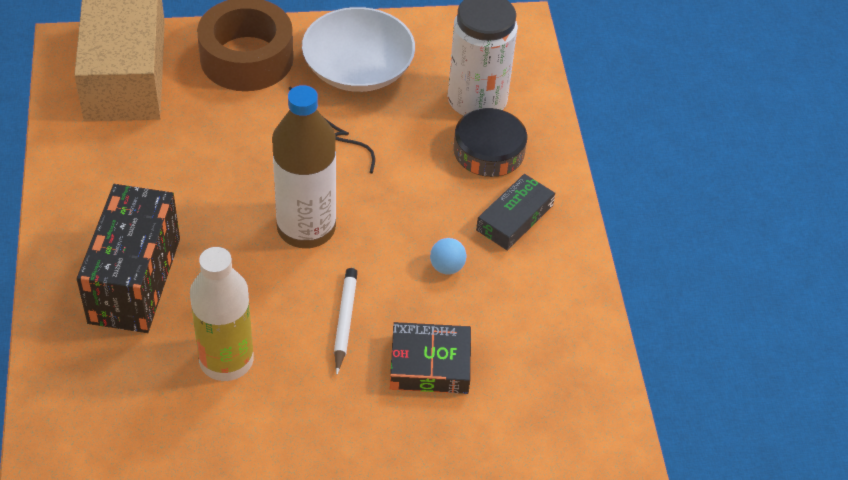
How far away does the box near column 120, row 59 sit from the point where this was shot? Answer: 1.62 m.
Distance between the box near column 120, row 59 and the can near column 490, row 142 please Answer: 0.44 m.
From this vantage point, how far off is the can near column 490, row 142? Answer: 1.62 m.
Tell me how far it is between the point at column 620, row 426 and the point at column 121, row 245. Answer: 0.55 m.
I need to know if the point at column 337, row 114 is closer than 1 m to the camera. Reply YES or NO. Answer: NO.
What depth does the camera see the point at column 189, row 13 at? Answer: 3.14 m.
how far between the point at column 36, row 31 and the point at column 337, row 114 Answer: 0.40 m.
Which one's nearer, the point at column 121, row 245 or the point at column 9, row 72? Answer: The point at column 121, row 245.
